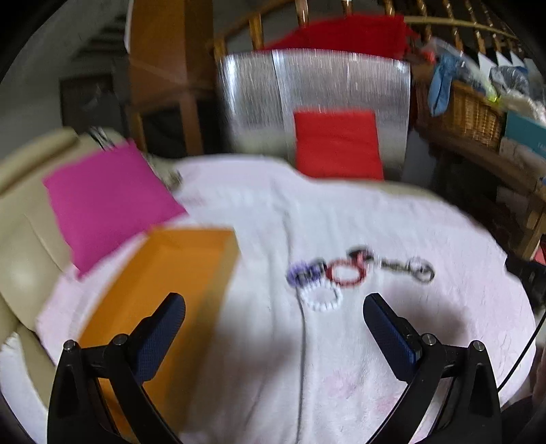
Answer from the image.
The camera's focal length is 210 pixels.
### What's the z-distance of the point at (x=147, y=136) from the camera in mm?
Its depth is about 899 mm.

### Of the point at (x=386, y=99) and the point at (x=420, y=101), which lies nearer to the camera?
The point at (x=420, y=101), I think.

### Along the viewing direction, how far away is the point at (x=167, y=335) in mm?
It's about 81 mm away.

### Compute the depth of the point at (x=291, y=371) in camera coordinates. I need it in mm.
It's 216 mm away.

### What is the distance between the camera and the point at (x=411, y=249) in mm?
Looks like 375 mm.

